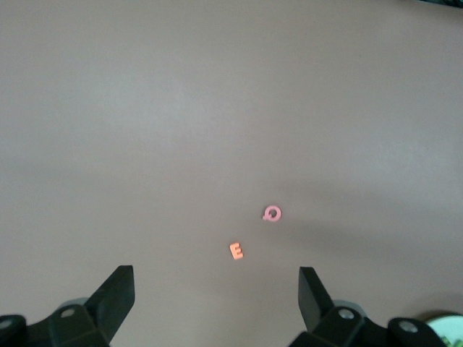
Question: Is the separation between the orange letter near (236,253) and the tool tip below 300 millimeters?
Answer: no

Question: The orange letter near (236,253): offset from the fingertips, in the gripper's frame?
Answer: right 16 millimeters, down 139 millimeters, forward 422 millimeters

